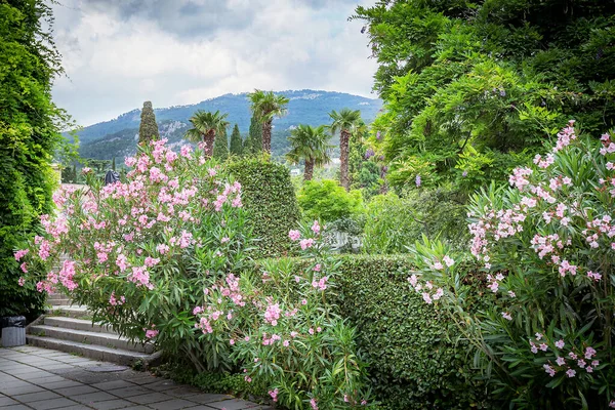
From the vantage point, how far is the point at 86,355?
24.1 feet

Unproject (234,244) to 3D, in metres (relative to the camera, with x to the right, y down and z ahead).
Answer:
(-0.77, 0.42, 5.43)

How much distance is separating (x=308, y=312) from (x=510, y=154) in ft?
11.9

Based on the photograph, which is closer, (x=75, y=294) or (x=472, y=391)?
(x=472, y=391)

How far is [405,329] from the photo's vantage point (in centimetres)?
397

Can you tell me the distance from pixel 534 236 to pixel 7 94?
26.9ft

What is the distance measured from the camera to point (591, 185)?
10.2 ft

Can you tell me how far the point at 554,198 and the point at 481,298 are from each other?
96 cm

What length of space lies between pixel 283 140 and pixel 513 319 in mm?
70166

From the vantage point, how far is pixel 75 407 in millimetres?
4656

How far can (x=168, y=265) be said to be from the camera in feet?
15.6

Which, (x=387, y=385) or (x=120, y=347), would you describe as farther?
(x=120, y=347)

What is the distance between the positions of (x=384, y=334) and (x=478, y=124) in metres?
3.60

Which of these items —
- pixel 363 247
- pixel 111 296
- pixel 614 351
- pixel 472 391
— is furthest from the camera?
pixel 363 247

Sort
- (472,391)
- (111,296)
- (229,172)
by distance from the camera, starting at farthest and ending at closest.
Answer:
(229,172) → (111,296) → (472,391)

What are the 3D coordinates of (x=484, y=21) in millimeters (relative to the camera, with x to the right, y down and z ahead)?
(2492, -2593, 7266)

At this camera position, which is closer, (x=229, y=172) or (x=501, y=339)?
(x=501, y=339)

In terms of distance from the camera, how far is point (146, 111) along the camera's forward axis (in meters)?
28.6

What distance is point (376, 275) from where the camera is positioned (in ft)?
14.0

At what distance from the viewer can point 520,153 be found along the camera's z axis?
20.9ft

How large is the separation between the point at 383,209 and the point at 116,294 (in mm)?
5819

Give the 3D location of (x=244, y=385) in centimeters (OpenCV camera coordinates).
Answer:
(-60, 172, 489)

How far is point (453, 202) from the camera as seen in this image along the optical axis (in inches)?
307
